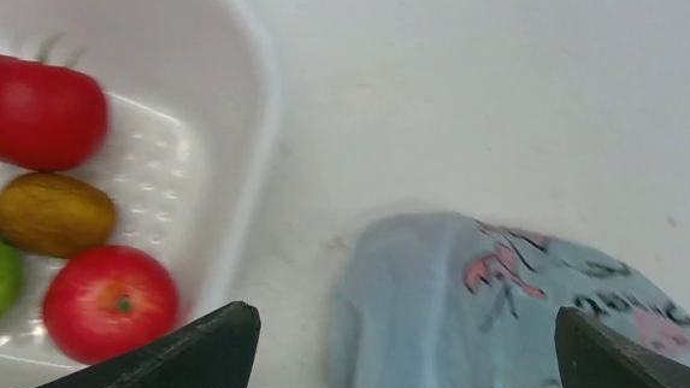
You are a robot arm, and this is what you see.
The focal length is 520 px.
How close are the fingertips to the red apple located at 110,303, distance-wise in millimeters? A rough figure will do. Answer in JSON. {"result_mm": 228}
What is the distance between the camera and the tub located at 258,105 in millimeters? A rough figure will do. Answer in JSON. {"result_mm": 291}
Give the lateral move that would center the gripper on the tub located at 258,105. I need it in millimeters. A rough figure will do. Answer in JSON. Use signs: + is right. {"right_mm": -88}
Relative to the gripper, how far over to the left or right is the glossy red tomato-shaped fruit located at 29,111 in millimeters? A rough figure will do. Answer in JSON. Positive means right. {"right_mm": -224}
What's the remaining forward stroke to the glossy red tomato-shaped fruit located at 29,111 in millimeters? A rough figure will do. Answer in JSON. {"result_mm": 170}
